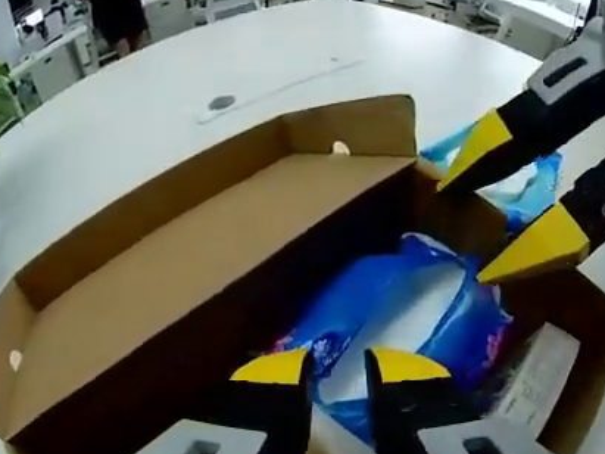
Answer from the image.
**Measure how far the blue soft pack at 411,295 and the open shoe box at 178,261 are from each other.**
roughly 129 mm

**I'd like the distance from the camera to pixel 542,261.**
roughly 88 mm

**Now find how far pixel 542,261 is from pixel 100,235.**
roughly 287 mm

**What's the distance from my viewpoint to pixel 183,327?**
roughly 121 mm

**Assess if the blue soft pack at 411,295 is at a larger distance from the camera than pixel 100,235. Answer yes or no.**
no

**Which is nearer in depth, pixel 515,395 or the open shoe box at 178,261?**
pixel 515,395

